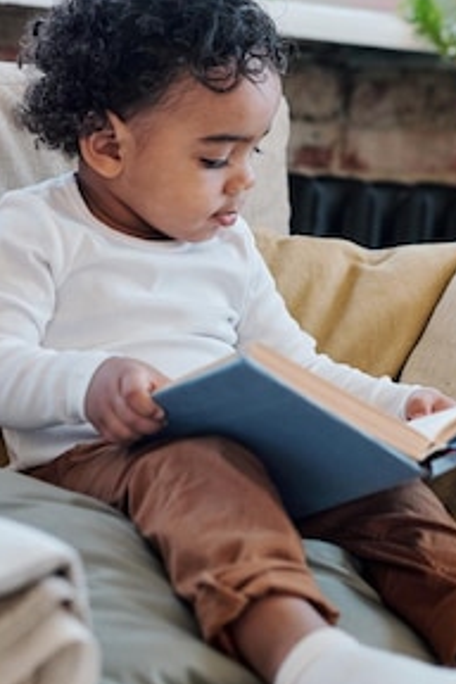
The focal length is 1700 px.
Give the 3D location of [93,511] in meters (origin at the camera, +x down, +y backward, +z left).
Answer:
(0.13, -1.34, 0.10)

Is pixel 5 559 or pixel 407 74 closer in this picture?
pixel 5 559

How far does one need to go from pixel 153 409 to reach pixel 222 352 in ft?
0.99

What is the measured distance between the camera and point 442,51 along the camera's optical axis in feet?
9.07

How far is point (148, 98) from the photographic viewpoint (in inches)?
63.2

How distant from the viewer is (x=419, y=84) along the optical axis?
3.05m

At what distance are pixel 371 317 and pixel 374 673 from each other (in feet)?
2.39

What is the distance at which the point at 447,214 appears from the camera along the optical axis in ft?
9.76

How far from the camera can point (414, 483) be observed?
1484mm

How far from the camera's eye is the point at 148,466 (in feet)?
4.49

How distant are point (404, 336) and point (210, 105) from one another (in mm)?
349

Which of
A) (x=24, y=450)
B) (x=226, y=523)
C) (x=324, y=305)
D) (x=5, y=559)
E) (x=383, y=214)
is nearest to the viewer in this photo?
(x=5, y=559)

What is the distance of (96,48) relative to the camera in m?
1.64

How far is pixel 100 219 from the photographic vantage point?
1649 mm

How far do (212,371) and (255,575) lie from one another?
0.15 metres

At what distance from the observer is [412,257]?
6.03ft

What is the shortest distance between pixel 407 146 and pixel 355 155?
12cm

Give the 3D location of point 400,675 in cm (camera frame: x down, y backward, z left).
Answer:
(21, -109, -11)

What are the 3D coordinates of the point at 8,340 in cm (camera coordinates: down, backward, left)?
(0, -147, 19)

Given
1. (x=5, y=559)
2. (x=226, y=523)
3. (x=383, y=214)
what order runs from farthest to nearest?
(x=383, y=214), (x=226, y=523), (x=5, y=559)

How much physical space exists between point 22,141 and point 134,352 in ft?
1.00

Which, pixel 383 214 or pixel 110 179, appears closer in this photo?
pixel 110 179

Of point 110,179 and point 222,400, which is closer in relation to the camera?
point 222,400
